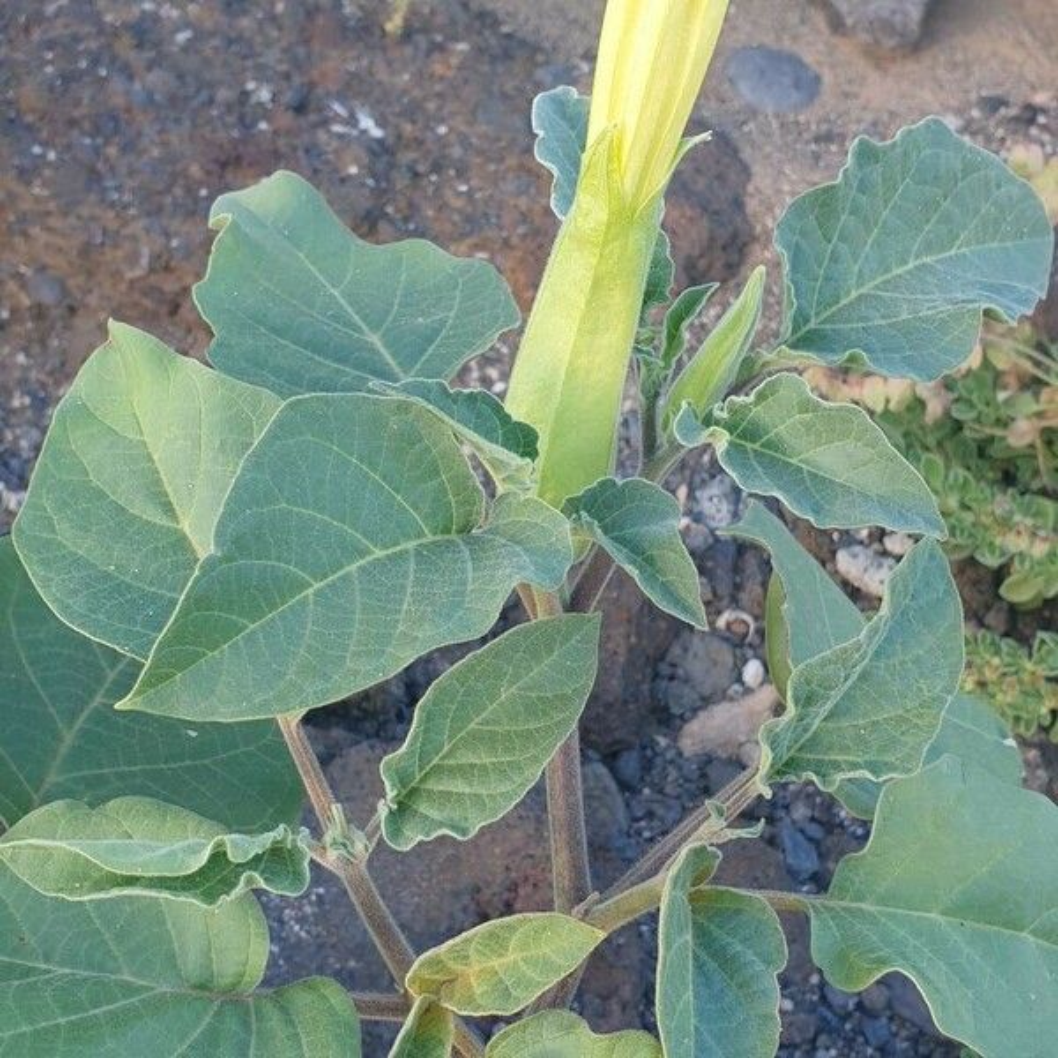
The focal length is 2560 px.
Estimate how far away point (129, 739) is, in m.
0.745
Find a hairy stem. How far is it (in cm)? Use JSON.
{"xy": [566, 808], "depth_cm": 71.5}
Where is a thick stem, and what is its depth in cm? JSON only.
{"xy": [360, 875], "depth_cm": 64.9}
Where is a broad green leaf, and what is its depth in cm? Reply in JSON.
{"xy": [344, 563], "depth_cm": 57.9}
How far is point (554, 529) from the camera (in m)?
0.594
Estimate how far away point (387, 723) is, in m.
1.071
